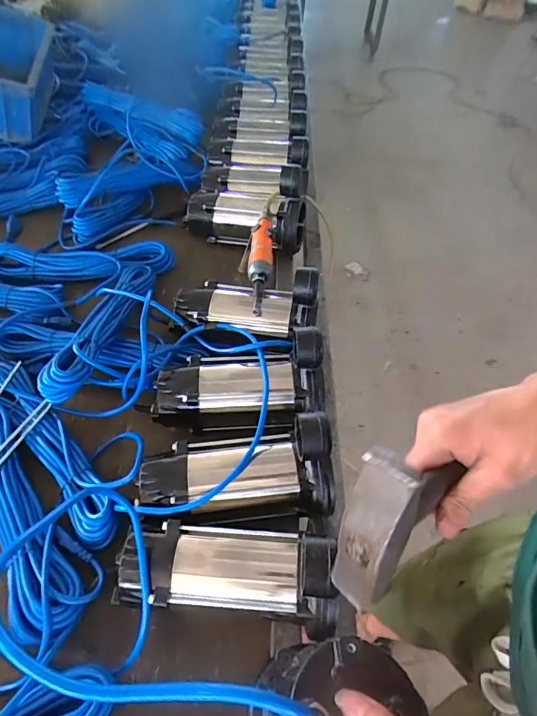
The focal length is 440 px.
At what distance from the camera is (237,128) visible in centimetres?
113.1

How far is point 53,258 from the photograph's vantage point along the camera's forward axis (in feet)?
2.72

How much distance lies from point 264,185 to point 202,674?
2.854ft

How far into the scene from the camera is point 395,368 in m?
1.82

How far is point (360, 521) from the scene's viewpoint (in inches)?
10.15

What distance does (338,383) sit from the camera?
1785mm

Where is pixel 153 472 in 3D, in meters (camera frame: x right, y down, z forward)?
(-0.139, 0.139, 0.521)

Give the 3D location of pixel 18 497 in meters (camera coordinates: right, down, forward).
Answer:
(-0.315, 0.176, 0.538)

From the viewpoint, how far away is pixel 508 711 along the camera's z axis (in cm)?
41.3

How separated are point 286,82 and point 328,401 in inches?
42.05

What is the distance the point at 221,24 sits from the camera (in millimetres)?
1494

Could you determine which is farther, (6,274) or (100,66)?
(100,66)

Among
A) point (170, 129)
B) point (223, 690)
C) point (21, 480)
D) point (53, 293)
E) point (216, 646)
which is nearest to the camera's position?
point (223, 690)

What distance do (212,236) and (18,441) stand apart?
54.2cm

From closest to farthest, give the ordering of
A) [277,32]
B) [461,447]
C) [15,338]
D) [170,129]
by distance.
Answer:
[461,447] → [15,338] → [170,129] → [277,32]

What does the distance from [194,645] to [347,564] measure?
0.31 m

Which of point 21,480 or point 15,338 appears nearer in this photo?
point 21,480

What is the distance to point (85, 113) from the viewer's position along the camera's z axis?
3.980 ft

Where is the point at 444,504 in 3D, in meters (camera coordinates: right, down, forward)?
(0.122, 0.102, 0.305)

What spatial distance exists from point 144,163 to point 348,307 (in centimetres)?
117.8

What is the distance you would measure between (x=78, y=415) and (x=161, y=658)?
1.101 feet

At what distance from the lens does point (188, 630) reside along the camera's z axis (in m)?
0.49

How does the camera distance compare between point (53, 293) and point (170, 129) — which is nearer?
point (53, 293)
